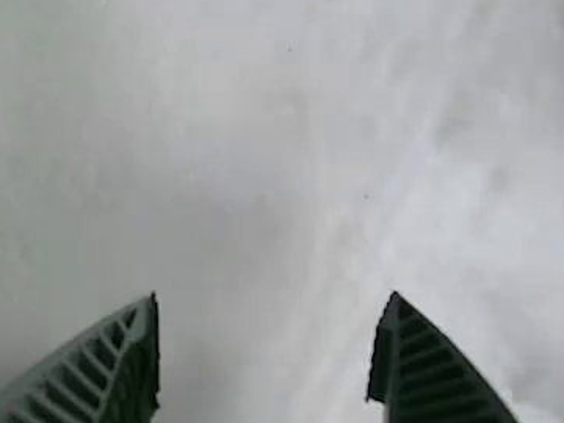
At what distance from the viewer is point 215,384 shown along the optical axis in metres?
0.15

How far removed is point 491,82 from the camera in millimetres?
157

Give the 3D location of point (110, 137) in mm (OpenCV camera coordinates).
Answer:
(-39, -17, 161)

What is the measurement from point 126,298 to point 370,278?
53 millimetres

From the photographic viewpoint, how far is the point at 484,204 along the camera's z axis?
0.507 ft

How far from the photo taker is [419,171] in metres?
0.16

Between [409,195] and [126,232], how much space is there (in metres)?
0.06

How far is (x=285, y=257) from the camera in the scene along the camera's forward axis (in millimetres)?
156

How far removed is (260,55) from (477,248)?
62 mm

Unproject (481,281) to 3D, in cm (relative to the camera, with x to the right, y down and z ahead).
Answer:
(4.0, 1.4, 15.3)

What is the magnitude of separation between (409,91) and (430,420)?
7.8cm

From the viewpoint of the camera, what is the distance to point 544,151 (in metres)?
0.15

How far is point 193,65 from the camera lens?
0.528ft

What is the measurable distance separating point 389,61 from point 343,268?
0.151 feet

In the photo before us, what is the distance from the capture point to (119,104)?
16.1cm

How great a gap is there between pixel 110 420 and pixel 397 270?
0.08 meters

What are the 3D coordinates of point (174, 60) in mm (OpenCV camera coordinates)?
(-25, -35, 161)

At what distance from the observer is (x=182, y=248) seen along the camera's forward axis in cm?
15.7
